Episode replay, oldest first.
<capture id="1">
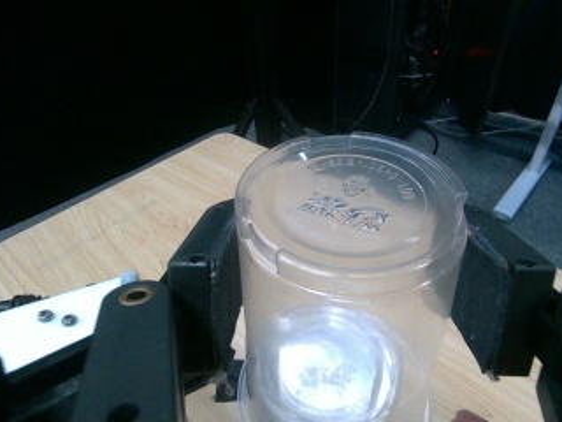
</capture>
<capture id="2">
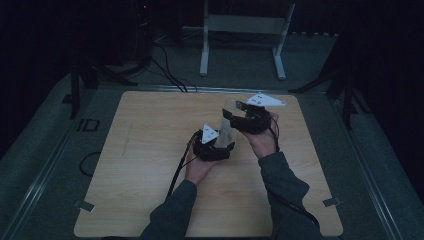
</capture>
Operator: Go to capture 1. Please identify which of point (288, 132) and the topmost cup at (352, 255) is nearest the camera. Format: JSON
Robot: {"answer": "topmost cup at (352, 255)"}
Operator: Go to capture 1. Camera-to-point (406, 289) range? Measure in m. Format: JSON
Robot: {"answer_m": 0.073}
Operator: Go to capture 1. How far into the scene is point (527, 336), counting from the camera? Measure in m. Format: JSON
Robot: {"answer_m": 0.071}
